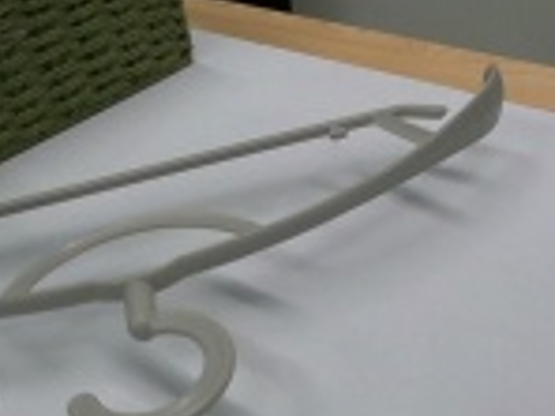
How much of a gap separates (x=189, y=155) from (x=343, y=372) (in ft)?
0.65

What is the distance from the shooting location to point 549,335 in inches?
12.92

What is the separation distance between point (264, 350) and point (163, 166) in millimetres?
165

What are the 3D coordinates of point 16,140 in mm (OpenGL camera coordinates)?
(-165, 42, -526)

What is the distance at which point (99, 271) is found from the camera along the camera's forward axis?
41.2cm

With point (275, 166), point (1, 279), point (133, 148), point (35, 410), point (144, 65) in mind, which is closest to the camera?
point (35, 410)

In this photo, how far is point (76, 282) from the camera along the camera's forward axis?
0.41m

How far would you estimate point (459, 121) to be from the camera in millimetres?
448

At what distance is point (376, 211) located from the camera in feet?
1.38

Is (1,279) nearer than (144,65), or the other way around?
(1,279)

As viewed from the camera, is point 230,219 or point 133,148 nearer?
point 230,219

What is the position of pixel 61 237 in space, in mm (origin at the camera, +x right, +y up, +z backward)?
(-115, -17, -441)

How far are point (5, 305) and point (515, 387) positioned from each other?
239 millimetres

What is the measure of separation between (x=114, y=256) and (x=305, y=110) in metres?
0.17

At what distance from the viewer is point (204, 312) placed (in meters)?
0.37

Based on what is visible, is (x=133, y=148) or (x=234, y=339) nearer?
(x=234, y=339)

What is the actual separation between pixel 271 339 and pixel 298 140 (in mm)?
165

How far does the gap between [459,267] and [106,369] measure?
0.16 meters

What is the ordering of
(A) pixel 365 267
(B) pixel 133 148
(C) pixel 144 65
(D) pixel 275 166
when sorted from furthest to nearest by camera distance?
(C) pixel 144 65 → (B) pixel 133 148 → (D) pixel 275 166 → (A) pixel 365 267

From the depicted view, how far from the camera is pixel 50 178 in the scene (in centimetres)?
49.8

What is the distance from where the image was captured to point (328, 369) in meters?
0.33

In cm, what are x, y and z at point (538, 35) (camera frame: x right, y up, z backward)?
(51.6, 34.0, -161.1)

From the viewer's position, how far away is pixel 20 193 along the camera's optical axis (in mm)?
490
